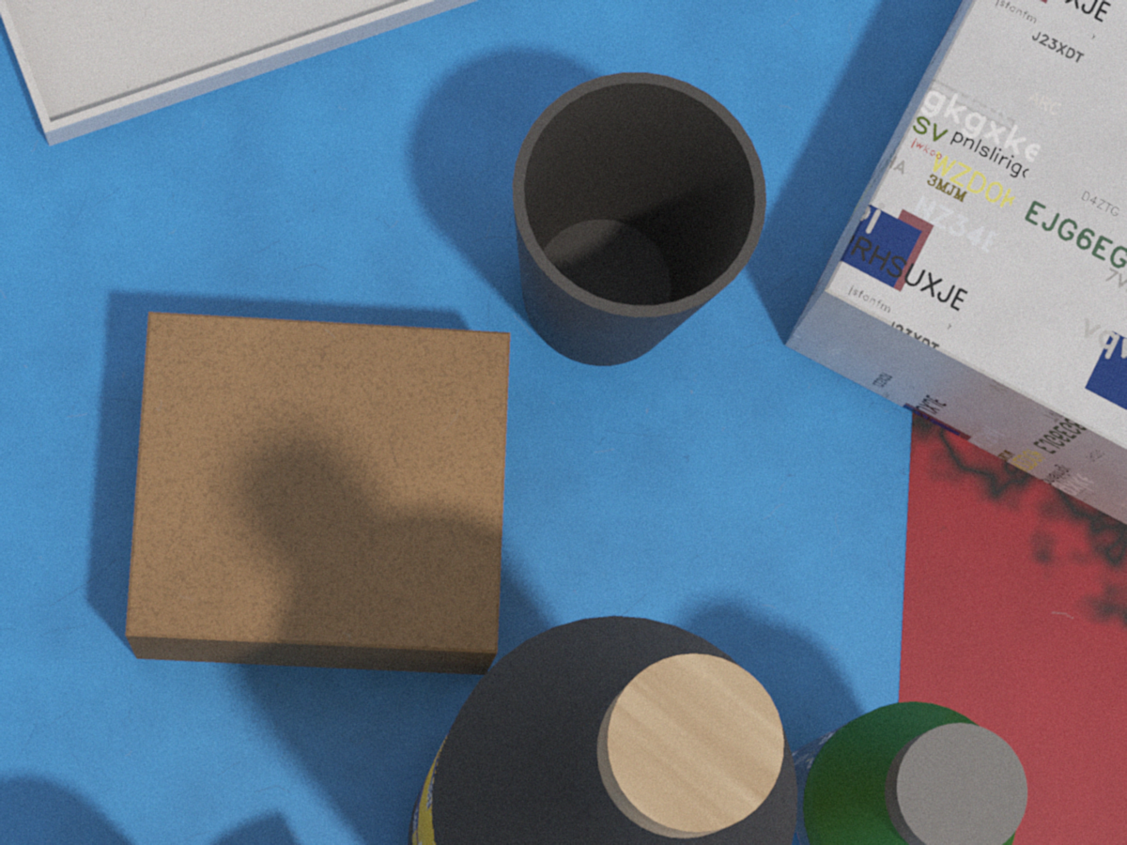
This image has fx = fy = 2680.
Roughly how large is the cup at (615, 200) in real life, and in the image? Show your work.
Physical size ≈ 6.5 cm
Edges: (541, 112), (703, 305)
Size in the image = √((703 − 541)² + (305 − 112)²) = 252 px
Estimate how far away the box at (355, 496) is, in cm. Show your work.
Physical size ≈ 9.7 cm
Edges: (136, 484), (503, 505)
Size in the image = √((503 − 136)² + (505 − 484)²) = 368 px
Distance = focal length × physical size / size in the image = 2680 × 9.7 / 368 = 70.6 cm
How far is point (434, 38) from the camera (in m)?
0.792
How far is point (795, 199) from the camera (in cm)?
79.2
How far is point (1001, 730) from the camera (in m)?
0.763
